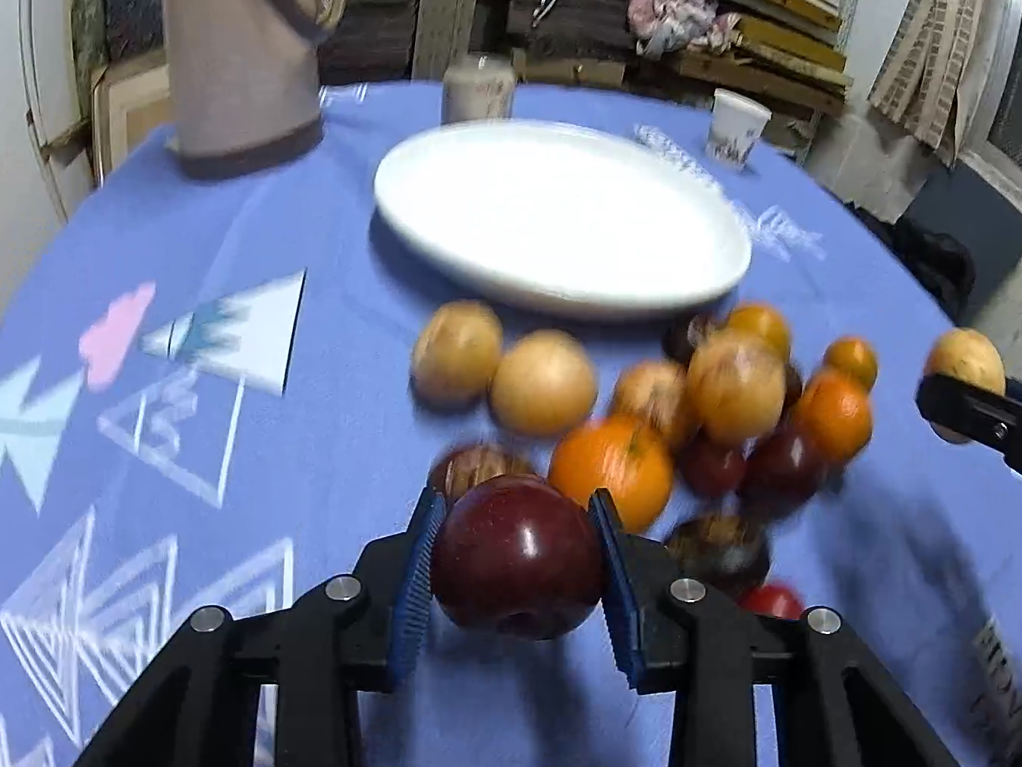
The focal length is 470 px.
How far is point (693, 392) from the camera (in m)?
0.171
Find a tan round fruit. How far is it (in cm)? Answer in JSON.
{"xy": [542, 388], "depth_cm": 18.5}
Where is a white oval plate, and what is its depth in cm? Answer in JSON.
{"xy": [546, 216], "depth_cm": 31.3}
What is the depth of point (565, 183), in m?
0.354
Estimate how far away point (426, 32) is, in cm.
104.4
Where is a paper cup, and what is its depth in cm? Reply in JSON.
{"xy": [736, 124], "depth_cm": 43.5}
